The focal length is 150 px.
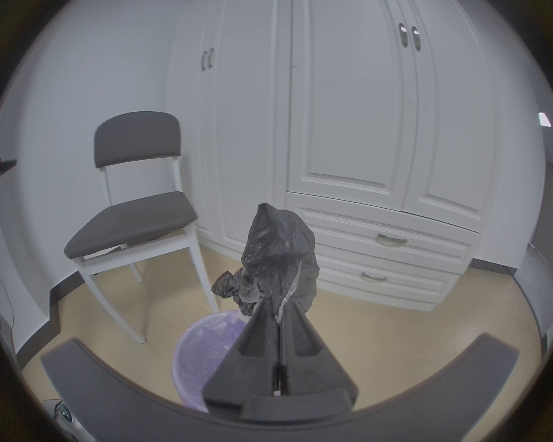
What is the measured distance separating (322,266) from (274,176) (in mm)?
419

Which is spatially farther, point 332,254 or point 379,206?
point 332,254

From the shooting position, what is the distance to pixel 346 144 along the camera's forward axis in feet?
1.316

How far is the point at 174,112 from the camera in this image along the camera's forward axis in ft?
2.037

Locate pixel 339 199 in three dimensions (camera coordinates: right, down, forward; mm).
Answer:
(213, -74, 476)

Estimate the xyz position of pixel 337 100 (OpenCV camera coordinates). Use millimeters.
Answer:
(186, -367, 356)

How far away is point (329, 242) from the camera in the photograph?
547 millimetres

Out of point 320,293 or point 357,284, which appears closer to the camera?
point 357,284

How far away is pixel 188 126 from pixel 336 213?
0.816 m

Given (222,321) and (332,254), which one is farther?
(332,254)

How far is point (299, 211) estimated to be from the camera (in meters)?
0.552

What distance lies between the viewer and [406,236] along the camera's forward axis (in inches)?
16.05

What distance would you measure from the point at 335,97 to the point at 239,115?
0.357 meters

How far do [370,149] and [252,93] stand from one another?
455 mm

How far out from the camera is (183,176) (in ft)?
2.528

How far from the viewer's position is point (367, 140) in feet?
1.214

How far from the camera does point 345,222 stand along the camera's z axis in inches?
19.36

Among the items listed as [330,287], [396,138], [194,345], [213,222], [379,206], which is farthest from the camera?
[213,222]

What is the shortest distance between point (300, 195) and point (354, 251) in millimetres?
291

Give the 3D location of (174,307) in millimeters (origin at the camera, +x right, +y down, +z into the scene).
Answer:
(-450, 379, 521)

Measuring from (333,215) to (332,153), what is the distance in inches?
8.16

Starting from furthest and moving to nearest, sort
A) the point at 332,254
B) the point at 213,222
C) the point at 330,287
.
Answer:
the point at 213,222, the point at 330,287, the point at 332,254

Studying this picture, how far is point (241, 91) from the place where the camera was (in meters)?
0.453
